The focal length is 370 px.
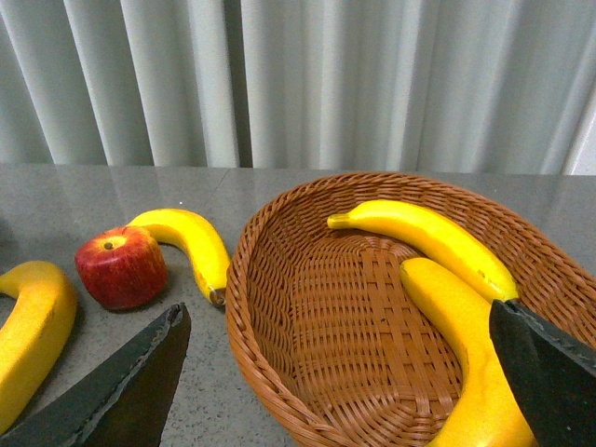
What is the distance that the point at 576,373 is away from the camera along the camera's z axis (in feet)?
0.23

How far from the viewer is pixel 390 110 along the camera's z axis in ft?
1.97

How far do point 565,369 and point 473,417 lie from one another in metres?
0.14

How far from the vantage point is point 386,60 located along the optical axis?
0.56m

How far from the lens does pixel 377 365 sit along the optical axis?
261 millimetres

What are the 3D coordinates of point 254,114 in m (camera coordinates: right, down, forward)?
(-0.070, -0.182, 0.590)

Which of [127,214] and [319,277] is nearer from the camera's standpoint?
[319,277]

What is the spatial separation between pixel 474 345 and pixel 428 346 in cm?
4.2

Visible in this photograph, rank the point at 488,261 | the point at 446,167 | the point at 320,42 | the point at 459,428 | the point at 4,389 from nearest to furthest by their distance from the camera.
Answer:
the point at 459,428
the point at 4,389
the point at 488,261
the point at 320,42
the point at 446,167

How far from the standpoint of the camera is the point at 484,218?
0.36 m

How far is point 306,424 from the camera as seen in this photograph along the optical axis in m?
0.17

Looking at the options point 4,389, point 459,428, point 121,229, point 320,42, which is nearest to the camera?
point 459,428

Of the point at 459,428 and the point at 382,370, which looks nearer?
the point at 459,428

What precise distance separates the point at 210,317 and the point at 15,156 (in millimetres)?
598

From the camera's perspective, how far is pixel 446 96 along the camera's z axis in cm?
58.7

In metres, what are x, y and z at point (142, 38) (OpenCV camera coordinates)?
(-0.233, -0.281, 0.546)

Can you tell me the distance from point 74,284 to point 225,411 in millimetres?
216

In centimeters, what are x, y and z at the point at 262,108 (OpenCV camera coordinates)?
(-5.8, -19.0, 58.7)

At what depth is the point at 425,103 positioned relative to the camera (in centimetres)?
59.2

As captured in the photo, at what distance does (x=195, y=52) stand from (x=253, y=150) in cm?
17.3

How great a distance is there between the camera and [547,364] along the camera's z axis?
7.9 centimetres

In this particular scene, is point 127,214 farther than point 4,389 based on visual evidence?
Yes

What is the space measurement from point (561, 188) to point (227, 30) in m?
0.55
